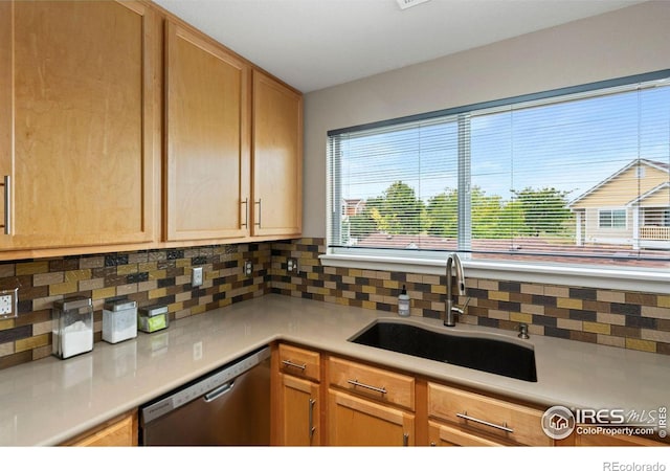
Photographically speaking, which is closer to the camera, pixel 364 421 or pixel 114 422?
pixel 114 422

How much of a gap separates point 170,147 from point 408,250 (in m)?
1.37

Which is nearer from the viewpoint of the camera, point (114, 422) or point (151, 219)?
point (114, 422)

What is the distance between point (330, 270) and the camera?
2.15 m

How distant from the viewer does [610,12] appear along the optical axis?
138 centimetres

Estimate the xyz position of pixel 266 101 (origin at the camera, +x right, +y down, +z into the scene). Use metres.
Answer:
(-0.41, -0.81, 1.89)

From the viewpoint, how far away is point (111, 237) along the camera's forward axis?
3.90ft

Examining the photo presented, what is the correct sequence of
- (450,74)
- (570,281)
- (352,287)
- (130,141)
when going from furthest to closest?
1. (352,287)
2. (450,74)
3. (570,281)
4. (130,141)

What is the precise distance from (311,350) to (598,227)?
4.71 ft

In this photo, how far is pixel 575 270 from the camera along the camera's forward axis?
1.46 metres

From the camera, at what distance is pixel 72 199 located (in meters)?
1.08

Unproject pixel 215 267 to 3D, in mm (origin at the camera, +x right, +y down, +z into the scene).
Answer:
(-760, 202, 2002)

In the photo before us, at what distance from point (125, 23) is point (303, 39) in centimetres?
76

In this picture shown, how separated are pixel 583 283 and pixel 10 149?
220 centimetres

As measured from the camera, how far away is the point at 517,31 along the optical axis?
154 centimetres

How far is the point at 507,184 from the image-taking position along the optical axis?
5.38ft

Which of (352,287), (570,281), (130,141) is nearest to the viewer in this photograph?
(130,141)

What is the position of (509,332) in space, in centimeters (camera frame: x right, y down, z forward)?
(88, 49, 159)

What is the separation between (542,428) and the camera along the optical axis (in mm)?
1018

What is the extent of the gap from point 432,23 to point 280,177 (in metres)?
1.15

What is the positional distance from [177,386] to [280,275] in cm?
128

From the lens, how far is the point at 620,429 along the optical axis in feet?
3.08

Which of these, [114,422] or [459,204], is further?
[459,204]
